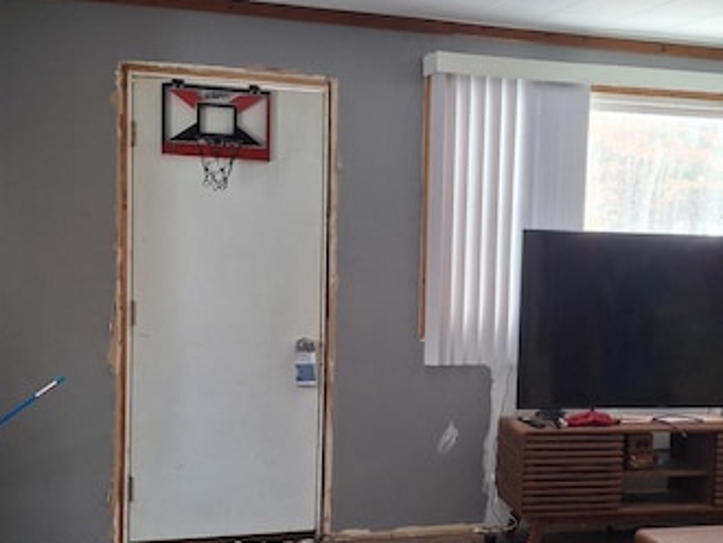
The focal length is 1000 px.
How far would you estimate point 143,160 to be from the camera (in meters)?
4.56

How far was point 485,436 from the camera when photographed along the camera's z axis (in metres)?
4.90

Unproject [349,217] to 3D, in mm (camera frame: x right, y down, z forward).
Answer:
(-51, -250, 4739)

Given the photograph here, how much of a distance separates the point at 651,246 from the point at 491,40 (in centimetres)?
126

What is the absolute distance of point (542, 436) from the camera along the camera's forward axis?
14.7 ft

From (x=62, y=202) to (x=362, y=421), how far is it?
1665 millimetres

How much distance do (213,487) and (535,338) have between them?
5.38 ft

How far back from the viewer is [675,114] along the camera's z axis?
5.13 meters

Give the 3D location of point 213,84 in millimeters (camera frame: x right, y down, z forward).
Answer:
(-654, -837, 4608)

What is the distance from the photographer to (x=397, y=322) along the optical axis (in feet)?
15.8

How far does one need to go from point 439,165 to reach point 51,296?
1839 mm

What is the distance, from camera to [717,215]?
5.16 m

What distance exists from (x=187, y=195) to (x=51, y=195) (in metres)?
0.57

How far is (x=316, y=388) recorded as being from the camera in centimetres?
475

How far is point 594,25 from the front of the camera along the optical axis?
4.72m

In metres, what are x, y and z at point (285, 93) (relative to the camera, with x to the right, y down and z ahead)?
(-0.34, -0.82, 4.68)

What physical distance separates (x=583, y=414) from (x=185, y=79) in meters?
2.42

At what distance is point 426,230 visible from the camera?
4.80 m
